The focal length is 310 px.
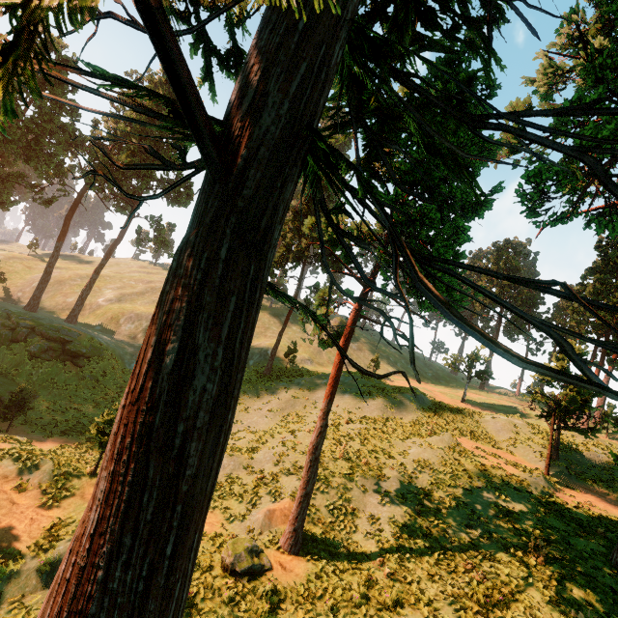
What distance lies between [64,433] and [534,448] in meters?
36.9

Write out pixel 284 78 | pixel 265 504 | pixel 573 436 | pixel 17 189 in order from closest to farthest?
pixel 284 78 < pixel 265 504 < pixel 573 436 < pixel 17 189

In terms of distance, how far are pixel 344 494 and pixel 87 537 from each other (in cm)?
1515

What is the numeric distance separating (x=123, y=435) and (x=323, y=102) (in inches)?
205

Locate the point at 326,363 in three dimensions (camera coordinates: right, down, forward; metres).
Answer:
(2.71, 8.28, 46.88)

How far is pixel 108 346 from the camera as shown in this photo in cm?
3362

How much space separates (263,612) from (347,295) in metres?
10.3

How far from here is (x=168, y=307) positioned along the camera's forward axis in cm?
367

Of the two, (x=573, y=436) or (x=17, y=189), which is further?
(x=17, y=189)

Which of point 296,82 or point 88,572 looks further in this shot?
point 296,82

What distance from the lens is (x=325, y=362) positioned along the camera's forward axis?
47062mm

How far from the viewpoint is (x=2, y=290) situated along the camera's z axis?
145 feet

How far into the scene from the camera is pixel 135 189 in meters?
42.8

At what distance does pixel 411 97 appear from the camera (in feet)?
33.6

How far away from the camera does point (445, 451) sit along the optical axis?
1986cm

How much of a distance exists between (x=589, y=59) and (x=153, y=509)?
2268 cm

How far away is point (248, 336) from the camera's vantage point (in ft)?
13.3

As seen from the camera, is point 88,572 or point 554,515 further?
point 554,515

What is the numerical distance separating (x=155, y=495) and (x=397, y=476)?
55.7 feet

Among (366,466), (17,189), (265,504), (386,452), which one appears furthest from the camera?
(17,189)

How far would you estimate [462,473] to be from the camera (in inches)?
701

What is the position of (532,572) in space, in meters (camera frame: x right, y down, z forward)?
(8.02, 9.44, 11.09)

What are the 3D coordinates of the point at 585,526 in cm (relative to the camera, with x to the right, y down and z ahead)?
(1248, 982, 1394)
